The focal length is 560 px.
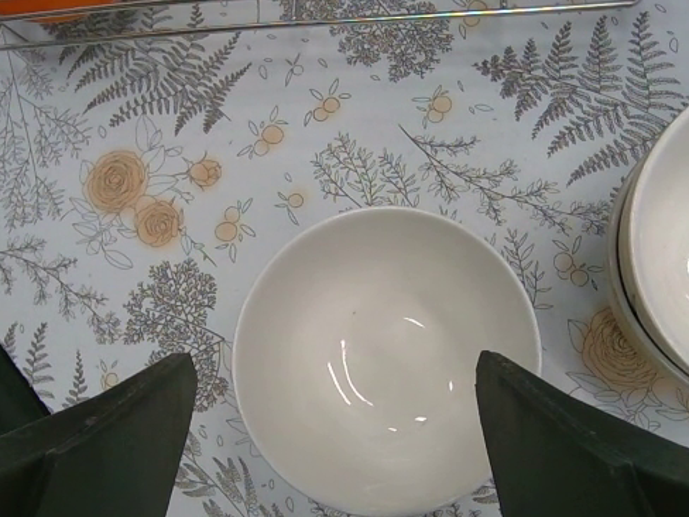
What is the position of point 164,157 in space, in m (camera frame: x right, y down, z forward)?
(-0.105, -0.059, 0.327)

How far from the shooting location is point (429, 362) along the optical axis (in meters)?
0.265

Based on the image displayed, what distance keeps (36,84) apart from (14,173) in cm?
6.1

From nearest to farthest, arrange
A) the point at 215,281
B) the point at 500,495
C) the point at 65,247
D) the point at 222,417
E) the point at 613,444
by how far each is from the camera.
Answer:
the point at 613,444, the point at 500,495, the point at 222,417, the point at 215,281, the point at 65,247

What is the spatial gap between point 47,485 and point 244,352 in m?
0.148

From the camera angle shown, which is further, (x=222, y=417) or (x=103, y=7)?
(x=103, y=7)

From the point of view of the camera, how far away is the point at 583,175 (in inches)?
10.89

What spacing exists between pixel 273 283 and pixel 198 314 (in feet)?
0.281

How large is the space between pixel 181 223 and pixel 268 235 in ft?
0.173

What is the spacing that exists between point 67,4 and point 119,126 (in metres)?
0.070

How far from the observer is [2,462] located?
7.3 cm

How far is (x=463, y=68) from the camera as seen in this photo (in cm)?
30.5

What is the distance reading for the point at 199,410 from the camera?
28.1cm

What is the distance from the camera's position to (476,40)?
0.308m

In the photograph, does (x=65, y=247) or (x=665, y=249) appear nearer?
(x=665, y=249)

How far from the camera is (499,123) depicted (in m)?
0.293

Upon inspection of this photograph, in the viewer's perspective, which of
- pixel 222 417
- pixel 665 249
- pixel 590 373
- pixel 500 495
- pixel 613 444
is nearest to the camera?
pixel 613 444

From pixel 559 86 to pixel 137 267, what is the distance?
0.247 metres

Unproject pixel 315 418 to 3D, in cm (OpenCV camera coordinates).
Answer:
(-1.3, 7.1, 24.1)

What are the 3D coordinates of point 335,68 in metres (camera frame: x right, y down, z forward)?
(-0.005, -0.107, 0.320)

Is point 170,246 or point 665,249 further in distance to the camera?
point 170,246

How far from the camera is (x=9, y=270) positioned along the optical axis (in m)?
0.327

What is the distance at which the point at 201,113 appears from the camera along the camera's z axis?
32.9cm
